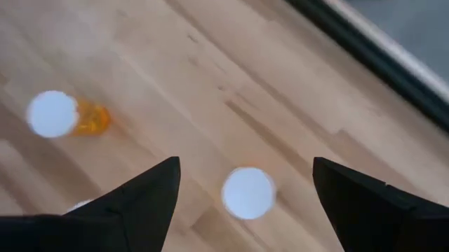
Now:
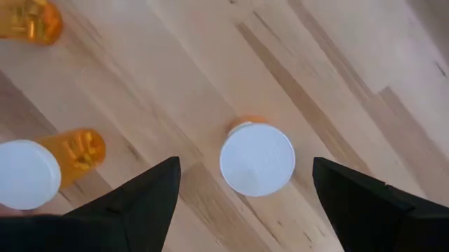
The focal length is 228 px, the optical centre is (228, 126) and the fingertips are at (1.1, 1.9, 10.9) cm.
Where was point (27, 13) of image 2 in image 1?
[91, 117]
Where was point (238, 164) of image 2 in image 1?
[237, 195]
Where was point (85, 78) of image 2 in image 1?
[125, 152]
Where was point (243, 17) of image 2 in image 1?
[230, 97]
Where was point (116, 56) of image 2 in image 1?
[145, 135]
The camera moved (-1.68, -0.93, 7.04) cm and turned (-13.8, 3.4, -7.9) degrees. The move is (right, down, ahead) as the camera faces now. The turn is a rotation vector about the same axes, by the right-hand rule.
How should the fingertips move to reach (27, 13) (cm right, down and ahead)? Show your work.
In image 1: (91, 117)
Lens distortion: small
Without the rotation = (91, 117) rotated by (13.8, -3.4, 7.9) degrees = (71, 37)
Parallax in x = 71 − 27 = 44 px
Pixels from centre = 71 − 228 = -157 px
Depth = (focal length × move right − pixels from centre × move ahead) ÷ parallax = (228 × (-1.68) − (-157) × 7.04) ÷ 44 = (-383.04 − (-1105.28)) ÷ 44 = 722.24 ÷ 44 = 16.4 cm
Right of the camera ≈ -14.7 cm
Down from the camera ≈ -8.2 cm
Offset = (right, down, depth) − fingertips = (-14.7, -8.2, 16.4) − (1.1, 1.9, 10.9) = (-15.8, -10.1, 5.5) cm
Is that point where the fingertips would close? no
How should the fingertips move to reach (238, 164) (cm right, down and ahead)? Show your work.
In image 1: (237, 195)
Lens distortion: small, but the point shifts too little to triangulate reliably
Depth by eye ≈ 13.3 cm
Right of the camera = (x − centre x) × depth ÷ focal length = (238 − 228) × 13.3 ÷ 228 = 0.6 cm
Down from the camera = (y − centre y) × depth ÷ focal length = (164 − 126) × 13.3 ÷ 228 = 2.2 cm
Offset = (right, down, depth) − fingertips = (0.6, 2.2, 13.3) − (1.1, 1.9, 10.9) = (-0.5, 0.3, 2.4) cm
Is that point where the fingertips would close? no
